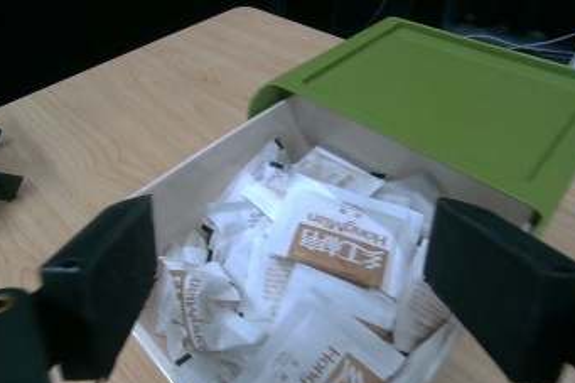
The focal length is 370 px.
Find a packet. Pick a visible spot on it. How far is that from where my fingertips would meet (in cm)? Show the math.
Where the fingertips would meet: at (283, 223), depth ~ 11.2 cm
Packet: at (322, 166), depth ~ 21.1 cm
Forward = object depth - fingertip depth = 21.1 - 11.2 = 9.9 cm
Right of the fingertips ~ 3.1 cm
Down from the fingertips ~ -2.7 cm
Distance = sqrt(forward**2 + right**2 + down**2) = sqrt(9.9**2 + 3.1**2 + (-2.7)**2) = 10.7 cm
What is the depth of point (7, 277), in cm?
27.4
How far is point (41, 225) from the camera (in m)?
0.307
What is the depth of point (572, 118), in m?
0.174
